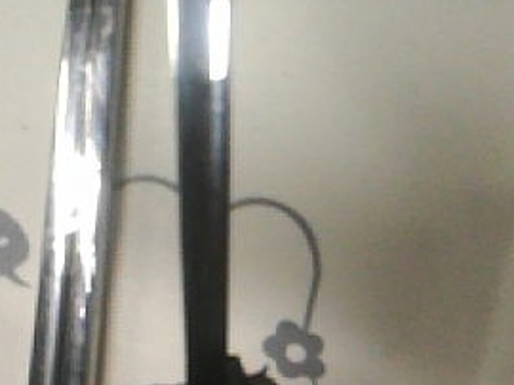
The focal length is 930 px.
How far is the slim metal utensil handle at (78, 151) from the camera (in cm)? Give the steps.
True size ≈ 1.2 cm
Opposite edges: (53, 149), (114, 155)
Size in the image = √((114 - 53)² + (155 - 149)²) = 61 px
Distance = focal length × true size / size in the image = 930 × 1.2 / 61 = 18.3 cm
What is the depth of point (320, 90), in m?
0.17
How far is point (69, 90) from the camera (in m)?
0.18
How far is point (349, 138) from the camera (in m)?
0.17
